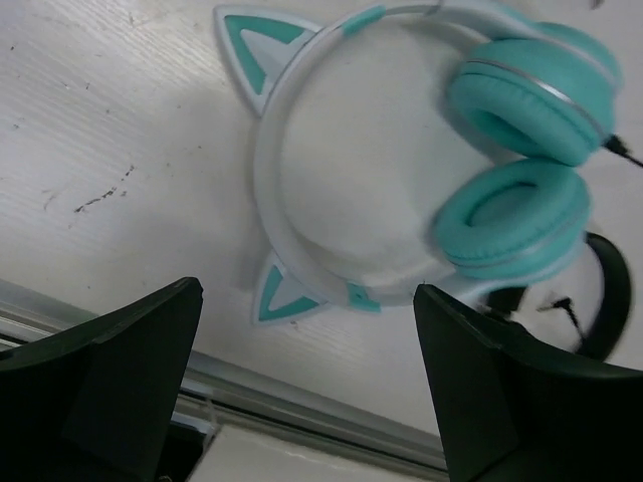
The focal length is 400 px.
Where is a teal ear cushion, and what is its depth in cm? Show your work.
Location: (518, 216)
Edge pixels: (453, 263), (577, 174)
Size in the image = √((577 − 453)² + (263 − 174)²) = 153 px
Actual size ≈ 8.2 cm
Depth = focal length × actual size ÷ size in the image = 400 × 8.2 ÷ 153 = 21.4 cm
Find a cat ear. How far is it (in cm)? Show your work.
Location: (259, 39)
Edge pixels: (215, 19), (284, 67)
Size in the image = √((284 − 215)² + (67 − 19)²) = 84 px
Actual size ≈ 3.7 cm
Depth = focal length × actual size ÷ size in the image = 400 × 3.7 ÷ 84 = 17.6 cm
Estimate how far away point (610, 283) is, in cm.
34.1
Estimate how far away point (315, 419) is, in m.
0.31
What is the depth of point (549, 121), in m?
0.20
